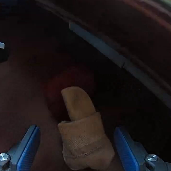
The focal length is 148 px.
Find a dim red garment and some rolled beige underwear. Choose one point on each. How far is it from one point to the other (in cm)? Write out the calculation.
Dim red garment: at (72, 80), depth ≈ 17.4 cm
Rolled beige underwear: at (85, 135), depth ≈ 13.2 cm
Offset in the image plane ≈ 5.5 cm
Depth offset = 17.4 − 13.2 = 4.2 cm
Distance = √(offset in the image plane² + depth offset²) = √(5.5² + 4.2²) = 6.9 cm
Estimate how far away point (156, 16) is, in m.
0.080
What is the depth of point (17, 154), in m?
0.080
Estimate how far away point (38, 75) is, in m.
0.218
